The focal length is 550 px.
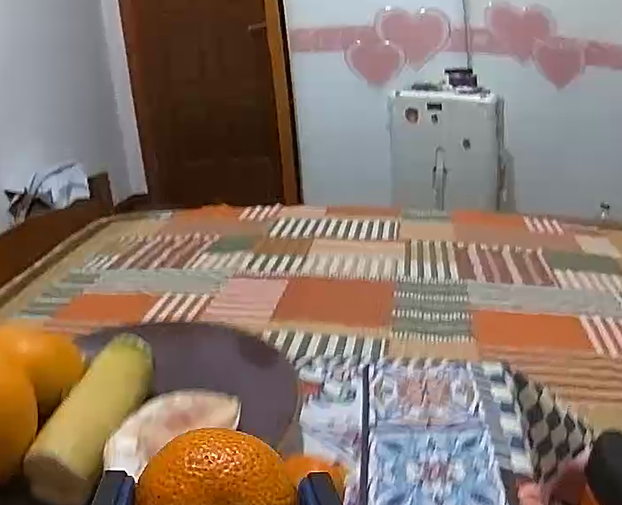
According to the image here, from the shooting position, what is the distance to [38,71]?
206.6 centimetres

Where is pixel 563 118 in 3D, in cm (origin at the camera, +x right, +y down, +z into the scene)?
(98.9, -55.0, 193.9)

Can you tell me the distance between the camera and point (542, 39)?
185.9 cm

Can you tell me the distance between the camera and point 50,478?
0.197m

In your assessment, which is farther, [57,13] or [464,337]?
[57,13]

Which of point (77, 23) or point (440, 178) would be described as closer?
point (440, 178)

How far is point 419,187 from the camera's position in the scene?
178.5 cm

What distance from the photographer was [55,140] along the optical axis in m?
2.210

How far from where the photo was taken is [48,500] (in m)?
0.201

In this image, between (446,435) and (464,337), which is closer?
(446,435)

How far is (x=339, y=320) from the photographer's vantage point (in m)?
0.803

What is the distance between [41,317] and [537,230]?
1066 millimetres

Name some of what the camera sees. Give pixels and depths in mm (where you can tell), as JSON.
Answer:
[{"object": "dark plate", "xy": [227, 371], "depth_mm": 301}, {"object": "pale slice", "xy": [175, 421]}]

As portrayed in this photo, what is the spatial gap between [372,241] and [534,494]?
919 mm

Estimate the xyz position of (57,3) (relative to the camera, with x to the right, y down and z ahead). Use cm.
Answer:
(-110.2, -122.5, 218.8)

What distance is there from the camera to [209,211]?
4.613ft

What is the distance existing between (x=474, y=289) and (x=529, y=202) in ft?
4.412

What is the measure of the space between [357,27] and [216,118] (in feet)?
3.403
